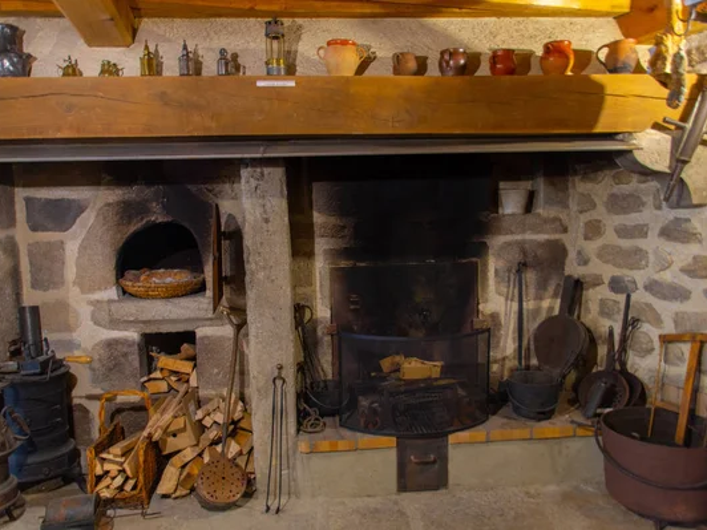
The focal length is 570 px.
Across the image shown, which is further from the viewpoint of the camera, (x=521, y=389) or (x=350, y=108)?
(x=521, y=389)

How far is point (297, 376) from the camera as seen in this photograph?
278cm

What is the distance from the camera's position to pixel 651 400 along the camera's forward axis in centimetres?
255

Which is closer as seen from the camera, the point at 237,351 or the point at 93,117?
the point at 93,117

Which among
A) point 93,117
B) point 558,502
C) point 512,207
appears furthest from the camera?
point 512,207

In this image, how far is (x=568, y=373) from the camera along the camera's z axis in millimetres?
2867

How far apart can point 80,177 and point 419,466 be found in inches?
81.7

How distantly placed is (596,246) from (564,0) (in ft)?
3.84

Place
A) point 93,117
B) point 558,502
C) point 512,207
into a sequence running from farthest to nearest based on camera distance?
point 512,207, point 558,502, point 93,117

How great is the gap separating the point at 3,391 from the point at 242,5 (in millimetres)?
1960

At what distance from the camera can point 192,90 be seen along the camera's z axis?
6.71 feet

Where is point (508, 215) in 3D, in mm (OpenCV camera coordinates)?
(796, -253, 2937)

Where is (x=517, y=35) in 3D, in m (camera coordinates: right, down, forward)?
(0.72, -1.00, 2.49)

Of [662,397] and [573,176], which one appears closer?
[662,397]

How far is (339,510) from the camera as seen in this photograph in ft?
7.99

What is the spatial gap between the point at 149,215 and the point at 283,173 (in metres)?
0.80

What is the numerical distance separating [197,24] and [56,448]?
6.53ft

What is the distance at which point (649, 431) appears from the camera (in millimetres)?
2427

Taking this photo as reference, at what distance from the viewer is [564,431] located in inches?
102

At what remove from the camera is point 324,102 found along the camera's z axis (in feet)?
6.82

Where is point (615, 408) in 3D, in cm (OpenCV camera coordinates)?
(115, 63, 250)

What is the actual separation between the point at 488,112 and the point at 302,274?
1201mm

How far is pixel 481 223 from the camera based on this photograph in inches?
115
